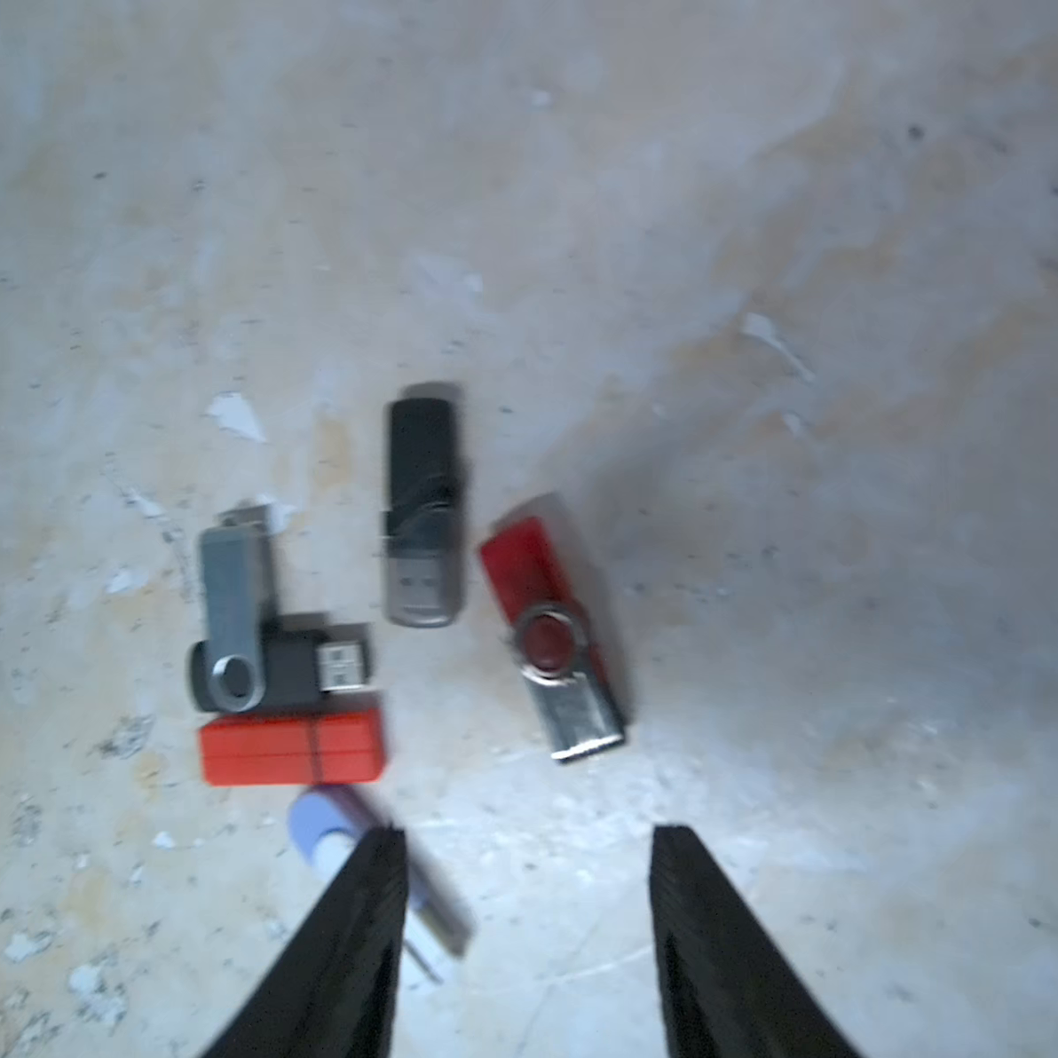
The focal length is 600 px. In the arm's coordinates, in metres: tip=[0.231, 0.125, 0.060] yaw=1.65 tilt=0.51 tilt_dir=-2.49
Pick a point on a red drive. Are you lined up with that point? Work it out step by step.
Red drive: at (556, 652)
Where the gripper would land: (580, 742)
Offset right in the picture ≈ -0.005 m
Offset up in the picture ≈ 0.020 m
Picture right, in the arm's axes = (cos(yaw), sin(yaw)) = (cos(1.65), sin(1.65)) = (-0.079, 0.997)
Picture up, in the arm's axes = (-sin(yaw), cos(yaw)) = (-0.997, -0.079)
Move = offset right × picture right + offset up × picture up = -0.005 × (-0.079, 0.997) + 0.020 × (-0.997, -0.079) = (-0.020, -0.007) m
Target = tip + move = (0.231, 0.125) + (-0.020, -0.007) = (0.211, 0.118) m
Distance to move = √((-0.020)² + (-0.007)²) = 0.021 m
Lined up (within 0.02 m)? 0.021 ≥ 0.02, so no
